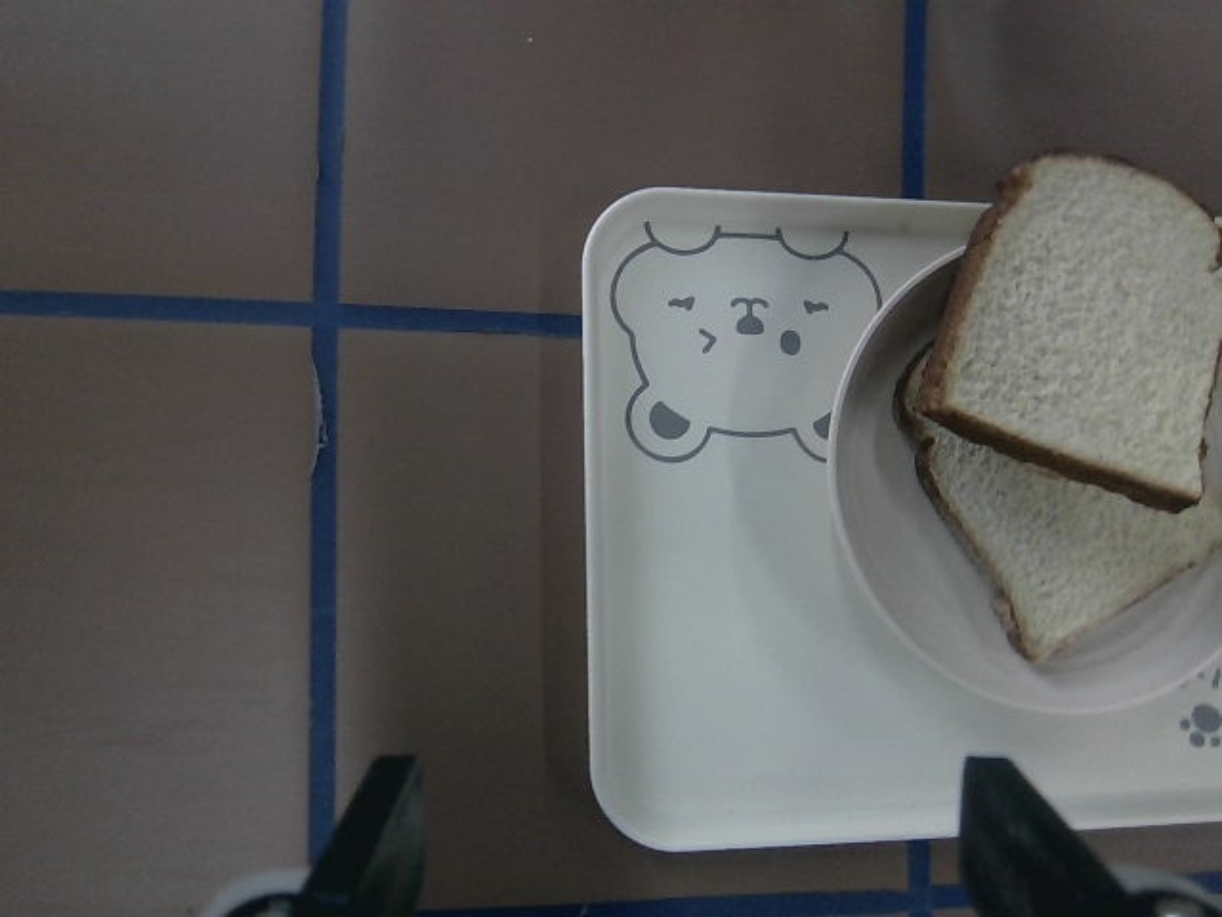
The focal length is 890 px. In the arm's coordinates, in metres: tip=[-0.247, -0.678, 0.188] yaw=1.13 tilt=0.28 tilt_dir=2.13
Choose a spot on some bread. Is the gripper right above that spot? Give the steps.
Bread: pixel (1075, 352)
Going straight down, the gripper lands at: (577, 663)
Offset right in the image ≈ 0.172 m
Offset up in the image ≈ 0.112 m
Image right, in the arm's axes = (cos(yaw), sin(yaw)) = (cos(1.13), sin(1.13)) = (0.427, 0.904)
Image up, in the arm's axes = (-sin(yaw), cos(yaw)) = (-0.904, 0.427)
Move = offset right × image right + offset up × image up = 0.172 × (0.427, 0.904) + 0.112 × (-0.904, 0.427) = (-0.028, 0.203) m
New position = tip + move = (-0.247, -0.678) + (-0.028, 0.203) = (-0.275, -0.475) m
Distance to move = √((-0.028)² + 0.203²) = 0.205 m
Lined up (within 0.02 m)? 0.205 ≥ 0.02, so no
